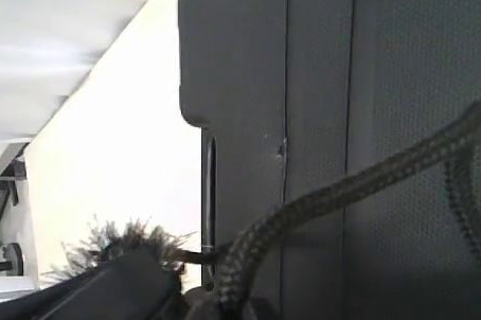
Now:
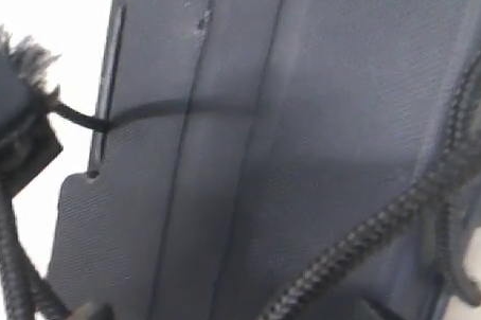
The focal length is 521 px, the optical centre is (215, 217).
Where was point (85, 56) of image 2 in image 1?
[185, 177]
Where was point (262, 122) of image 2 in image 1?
[350, 230]
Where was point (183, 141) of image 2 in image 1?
[282, 253]
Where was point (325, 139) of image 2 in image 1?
[413, 241]
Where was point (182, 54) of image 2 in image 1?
[269, 177]
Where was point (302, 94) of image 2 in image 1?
[383, 202]
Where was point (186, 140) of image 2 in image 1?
[284, 252]
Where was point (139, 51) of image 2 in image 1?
[231, 178]
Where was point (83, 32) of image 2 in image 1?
[180, 157]
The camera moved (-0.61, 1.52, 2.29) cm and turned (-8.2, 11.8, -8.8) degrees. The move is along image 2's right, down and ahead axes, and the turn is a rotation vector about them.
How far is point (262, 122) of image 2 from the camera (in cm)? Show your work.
In image 1: (350, 230)
Lens distortion: small
With the camera's turn undone = (350, 230) rotated by (8.2, -11.8, 8.8) degrees = (243, 168)
Shift in y = 168 - 122 = 46 px
Pixels from centre = 168 - 217 = -49 px
Depth = (focal length * move down - pixels from centre * move ahead) / shift = (521 * 1.52 - (-49) * 2.29) / 46 = (791.92 - (-112.21)) / 46 = 904.13 / 46 = 19.7 cm
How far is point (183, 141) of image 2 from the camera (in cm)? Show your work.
In image 1: (282, 253)
Lens distortion: small
With the camera's turn undone = (282, 253) rotated by (8.2, -11.8, 8.8) degrees = (174, 180)
Shift in y = 180 - 141 = 39 px
Pixels from centre = 180 - 217 = -37 px
Depth = (focal length * move down - pixels from centre * move ahead) / shift = (521 * 1.52 - (-37) * 2.29) / 39 = (791.92 - (-84.73)) / 39 = 876.65 / 39 = 22.5 cm
